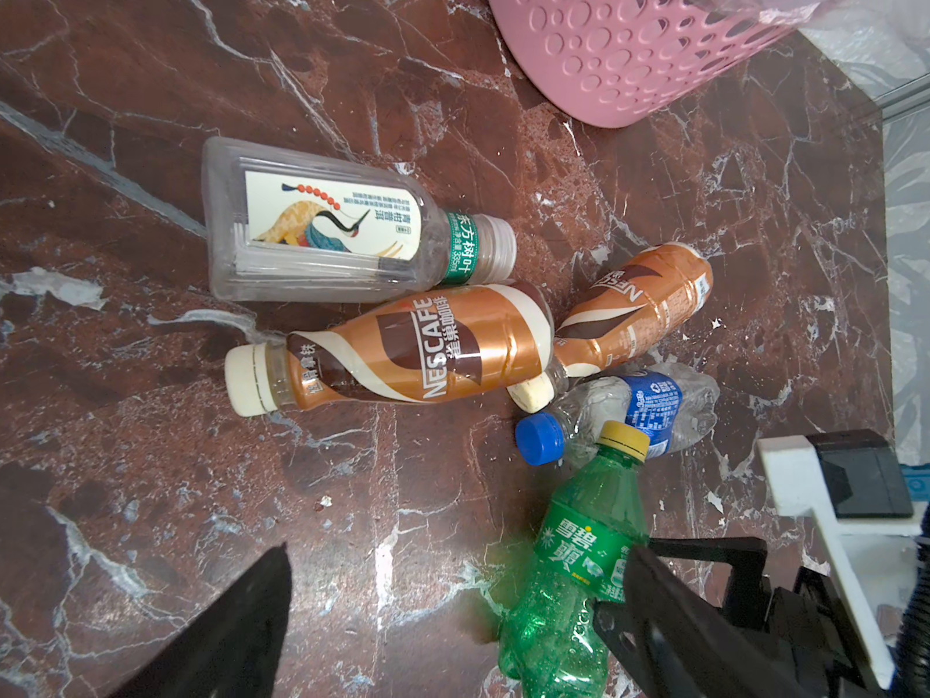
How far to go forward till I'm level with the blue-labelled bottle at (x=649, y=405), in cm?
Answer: 16.0 cm
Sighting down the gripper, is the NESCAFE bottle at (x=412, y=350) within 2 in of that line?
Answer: yes
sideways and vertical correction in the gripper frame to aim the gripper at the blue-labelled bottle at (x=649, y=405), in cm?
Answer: 13.4 cm right; 6.5 cm down
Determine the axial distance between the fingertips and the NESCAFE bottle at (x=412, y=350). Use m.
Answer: 0.109 m
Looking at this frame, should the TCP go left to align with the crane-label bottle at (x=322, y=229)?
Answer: yes
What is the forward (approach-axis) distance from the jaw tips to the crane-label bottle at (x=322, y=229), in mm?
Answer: 110 mm
